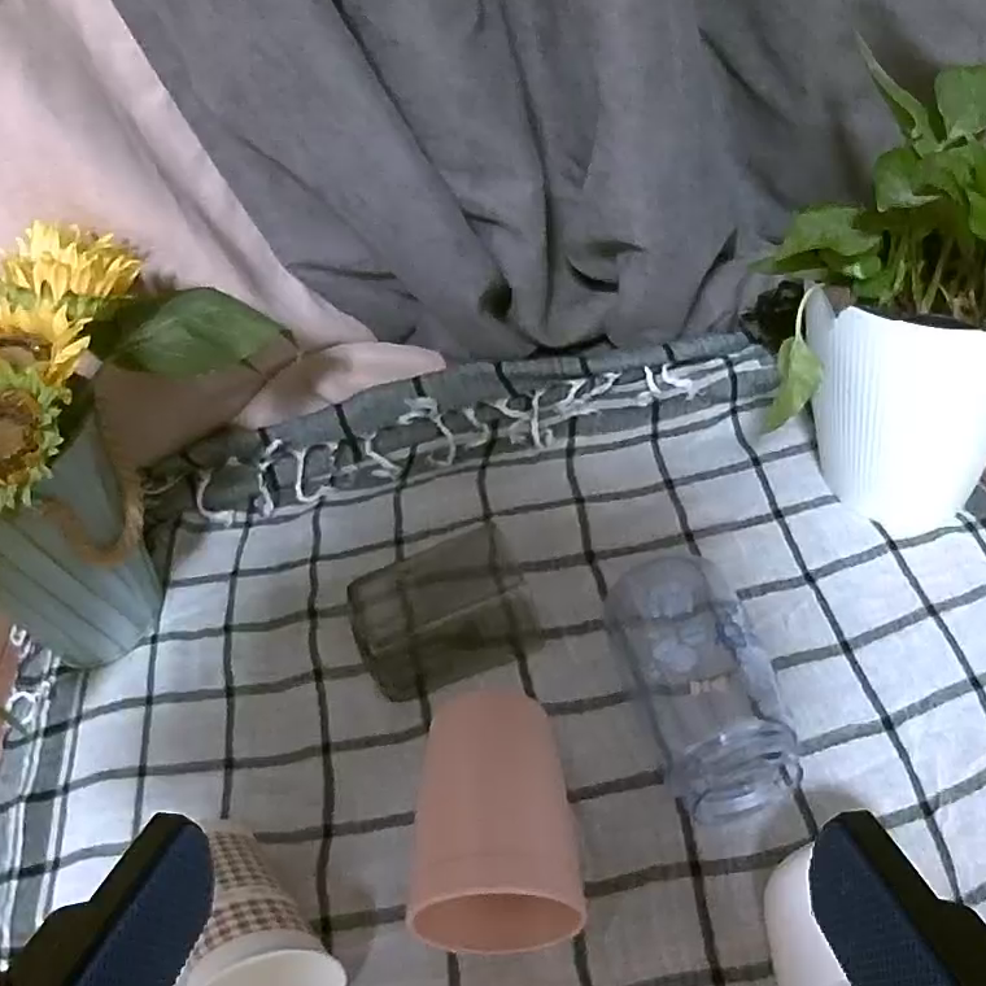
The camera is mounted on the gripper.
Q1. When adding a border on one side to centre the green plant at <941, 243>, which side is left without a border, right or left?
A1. Left.

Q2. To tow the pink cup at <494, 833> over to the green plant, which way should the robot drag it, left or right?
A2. Right.

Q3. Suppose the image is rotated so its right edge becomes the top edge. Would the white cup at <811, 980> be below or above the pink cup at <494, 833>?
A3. Above.

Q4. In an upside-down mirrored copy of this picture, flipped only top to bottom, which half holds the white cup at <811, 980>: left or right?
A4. Right.

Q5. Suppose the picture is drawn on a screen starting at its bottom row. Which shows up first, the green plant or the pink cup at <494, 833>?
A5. The pink cup.

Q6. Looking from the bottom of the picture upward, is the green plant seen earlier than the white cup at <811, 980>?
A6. No.

